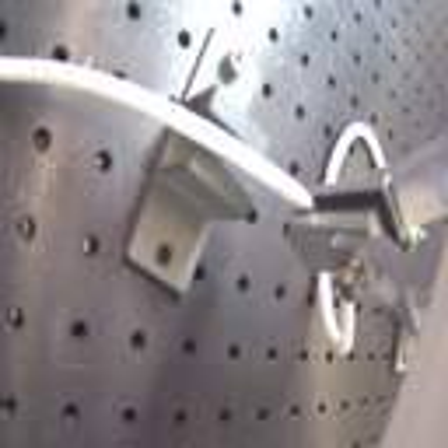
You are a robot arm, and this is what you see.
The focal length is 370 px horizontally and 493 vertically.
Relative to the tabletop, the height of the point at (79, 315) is 0 centimetres.
